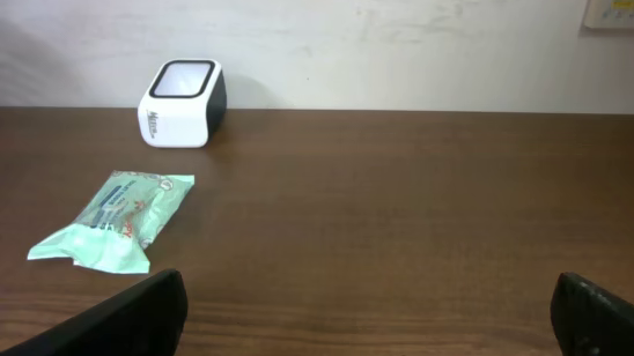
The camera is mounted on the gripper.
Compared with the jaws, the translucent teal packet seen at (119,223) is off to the left.
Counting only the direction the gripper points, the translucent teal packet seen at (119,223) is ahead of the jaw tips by 186 mm.
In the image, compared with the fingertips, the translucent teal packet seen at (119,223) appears higher.
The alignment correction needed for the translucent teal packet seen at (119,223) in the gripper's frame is 208 mm to the left and 112 mm down.
